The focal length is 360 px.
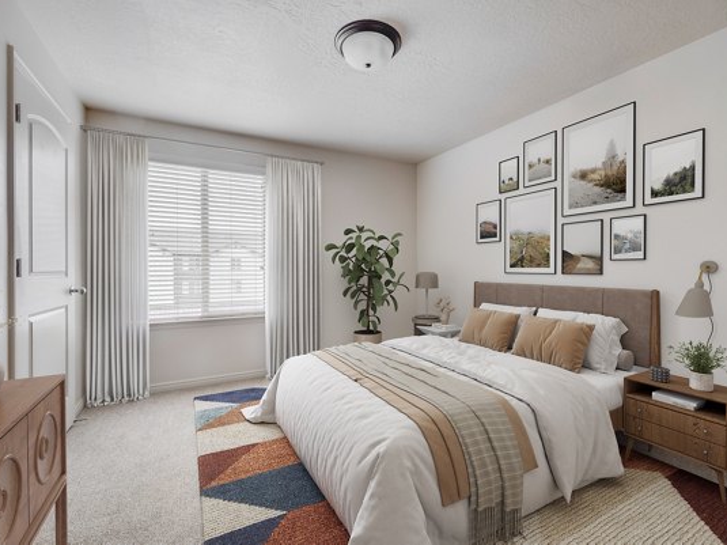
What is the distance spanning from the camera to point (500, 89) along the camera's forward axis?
117 inches

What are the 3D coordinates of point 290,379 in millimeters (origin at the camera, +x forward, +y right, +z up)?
(2606, -521, -769)

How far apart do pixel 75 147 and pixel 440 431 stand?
369 centimetres

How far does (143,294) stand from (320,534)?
2.92m

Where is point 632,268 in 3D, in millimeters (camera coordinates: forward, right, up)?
(2690, 2035, 31)

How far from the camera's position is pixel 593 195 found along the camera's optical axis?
294 cm

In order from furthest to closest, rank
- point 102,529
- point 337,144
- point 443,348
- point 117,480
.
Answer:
point 337,144, point 443,348, point 117,480, point 102,529

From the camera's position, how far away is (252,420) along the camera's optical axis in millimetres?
2925

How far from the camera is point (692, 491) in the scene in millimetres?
2010

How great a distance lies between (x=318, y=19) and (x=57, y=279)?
8.50 ft

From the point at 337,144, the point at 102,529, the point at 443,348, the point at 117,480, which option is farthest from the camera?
the point at 337,144

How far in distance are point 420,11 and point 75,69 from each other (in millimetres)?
2596

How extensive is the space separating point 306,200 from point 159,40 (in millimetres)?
2167

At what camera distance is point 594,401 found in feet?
6.69

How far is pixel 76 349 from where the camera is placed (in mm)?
3245

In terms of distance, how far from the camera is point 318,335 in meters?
4.40

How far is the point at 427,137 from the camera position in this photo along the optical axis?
13.5ft

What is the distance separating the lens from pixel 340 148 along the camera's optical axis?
14.9 ft

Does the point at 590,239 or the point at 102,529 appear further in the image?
the point at 590,239

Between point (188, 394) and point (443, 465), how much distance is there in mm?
3074

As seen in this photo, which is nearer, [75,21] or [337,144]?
[75,21]

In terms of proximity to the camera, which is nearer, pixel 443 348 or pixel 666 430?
pixel 666 430

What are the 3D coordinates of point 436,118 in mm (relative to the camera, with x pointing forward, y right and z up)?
(3590, 736, 1528)
